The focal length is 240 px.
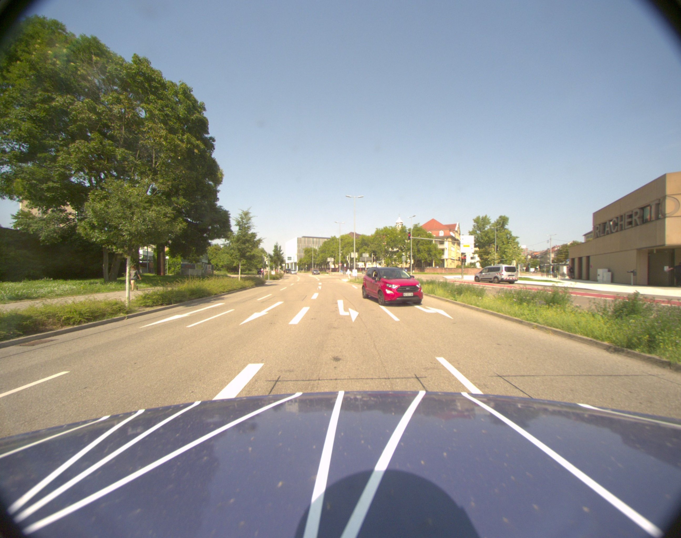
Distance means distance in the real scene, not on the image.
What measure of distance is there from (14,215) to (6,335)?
5532 centimetres

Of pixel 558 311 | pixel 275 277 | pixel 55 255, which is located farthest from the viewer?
pixel 275 277

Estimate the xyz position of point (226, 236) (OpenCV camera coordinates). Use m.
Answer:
(-10.16, -3.08, 21.00)

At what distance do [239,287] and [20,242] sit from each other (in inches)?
844

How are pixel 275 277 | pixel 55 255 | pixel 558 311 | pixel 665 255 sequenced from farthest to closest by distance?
1. pixel 275 277
2. pixel 55 255
3. pixel 665 255
4. pixel 558 311

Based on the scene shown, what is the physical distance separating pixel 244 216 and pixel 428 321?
741 inches

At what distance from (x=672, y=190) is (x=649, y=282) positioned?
7008 millimetres

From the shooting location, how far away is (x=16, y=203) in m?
18.6

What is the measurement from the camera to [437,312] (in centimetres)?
890

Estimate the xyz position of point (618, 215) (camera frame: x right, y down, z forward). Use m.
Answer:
(24.57, -4.99, 21.23)

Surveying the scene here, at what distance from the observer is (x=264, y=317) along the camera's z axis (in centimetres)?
866

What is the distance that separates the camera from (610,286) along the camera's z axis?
1824cm

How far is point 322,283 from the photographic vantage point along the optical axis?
2652 cm

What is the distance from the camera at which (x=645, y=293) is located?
14.5 metres

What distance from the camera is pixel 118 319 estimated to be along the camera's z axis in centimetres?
814

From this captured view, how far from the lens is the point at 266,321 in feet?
26.0

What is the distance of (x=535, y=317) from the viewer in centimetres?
626

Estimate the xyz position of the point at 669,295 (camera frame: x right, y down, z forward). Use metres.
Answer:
(19.11, 1.36, 13.95)

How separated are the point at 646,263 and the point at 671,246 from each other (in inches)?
139

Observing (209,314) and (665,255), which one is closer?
(209,314)

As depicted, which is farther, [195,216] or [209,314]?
[195,216]

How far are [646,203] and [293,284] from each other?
29827mm

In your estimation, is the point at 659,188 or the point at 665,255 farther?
the point at 665,255
